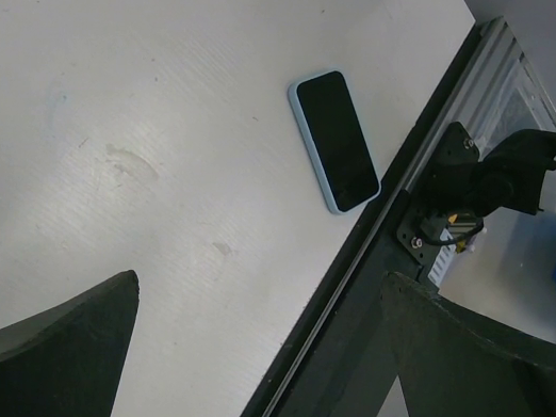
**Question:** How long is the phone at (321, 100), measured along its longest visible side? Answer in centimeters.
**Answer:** 14.7 cm

